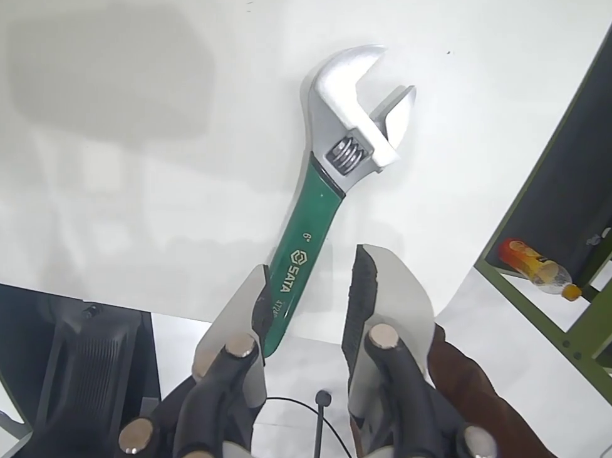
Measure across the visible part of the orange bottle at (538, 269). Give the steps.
Physical span ≈ 20.1 cm
Edge pixels: (500, 245), (579, 295)
Span in the image = √((579 − 500)² + (295 − 245)²) = 93 px
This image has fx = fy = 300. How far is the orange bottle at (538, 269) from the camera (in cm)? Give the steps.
Depth = focal length × physical span / span in the image = 300 × 20.1 / 93 = 64.8 cm
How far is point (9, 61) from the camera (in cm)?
9.9
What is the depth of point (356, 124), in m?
0.109
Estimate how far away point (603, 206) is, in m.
0.693
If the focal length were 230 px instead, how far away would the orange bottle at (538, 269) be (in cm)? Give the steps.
Depth = focal length × physical span / span in the image = 230 × 20.1 / 93 = 49.7 cm
